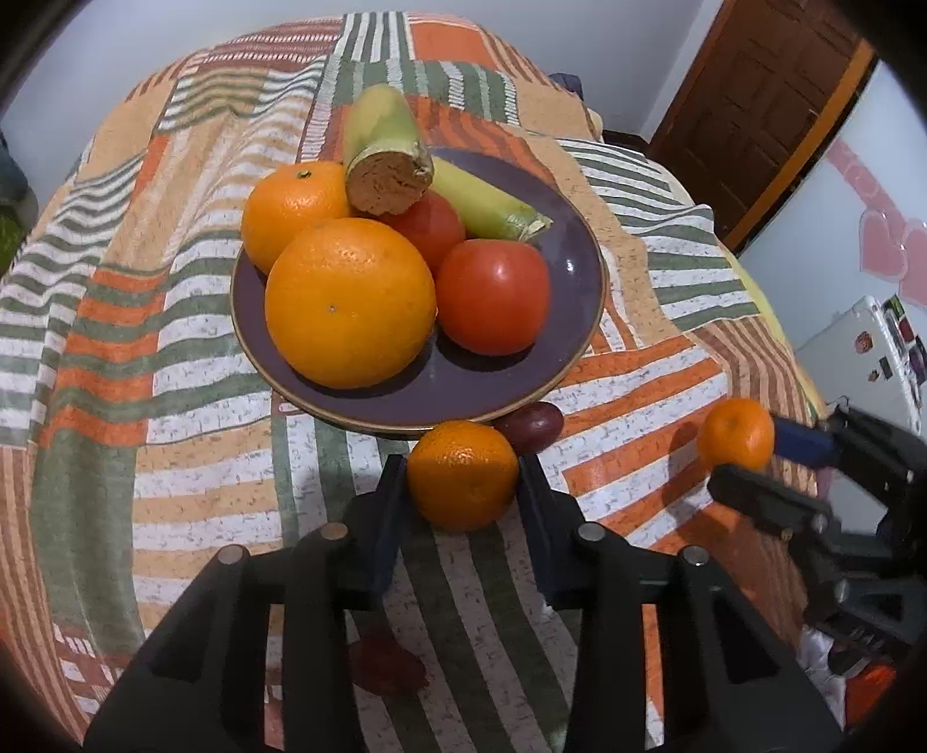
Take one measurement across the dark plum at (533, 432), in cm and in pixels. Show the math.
Physical size: about 1.8 cm
Edge pixels: (522, 407), (542, 451)
Apparent size = sqrt((542 - 522)^2 + (451 - 407)^2) = 48 px
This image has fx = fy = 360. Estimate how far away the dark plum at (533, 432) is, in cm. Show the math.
Depth = focal length * physical size / apparent size = 360 * 1.8 / 48 = 13.5 cm
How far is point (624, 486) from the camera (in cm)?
13.2
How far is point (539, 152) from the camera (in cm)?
25.1
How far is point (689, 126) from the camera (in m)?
1.29
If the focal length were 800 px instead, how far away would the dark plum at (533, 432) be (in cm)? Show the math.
Depth = focal length * physical size / apparent size = 800 * 1.8 / 48 = 30.0 cm
